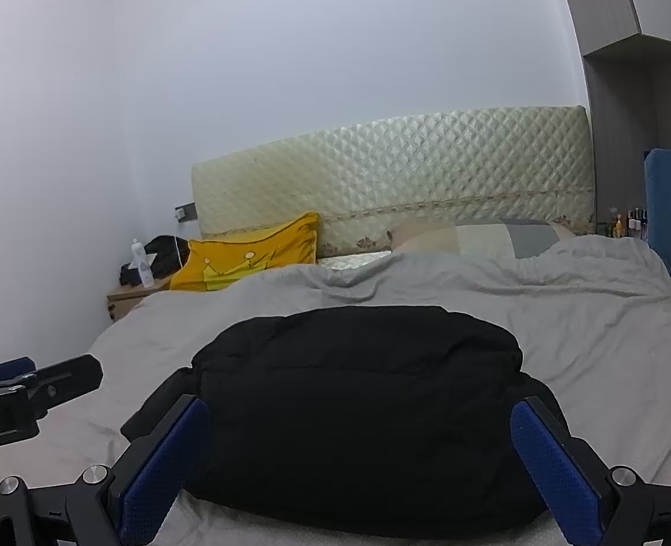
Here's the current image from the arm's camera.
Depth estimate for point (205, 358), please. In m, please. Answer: Point (205, 358) appears at a camera distance of 0.503 m.
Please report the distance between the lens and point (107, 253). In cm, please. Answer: Point (107, 253) lies at roughly 153.0 cm from the camera.
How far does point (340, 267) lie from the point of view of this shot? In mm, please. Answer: The distance from the camera to point (340, 267) is 1304 mm.
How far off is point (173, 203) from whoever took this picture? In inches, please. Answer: The depth of point (173, 203) is 67.3 in.
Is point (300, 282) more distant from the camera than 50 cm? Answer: yes
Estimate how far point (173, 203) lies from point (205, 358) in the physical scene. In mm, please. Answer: The segment joining point (205, 358) and point (173, 203) has a length of 1451 mm.
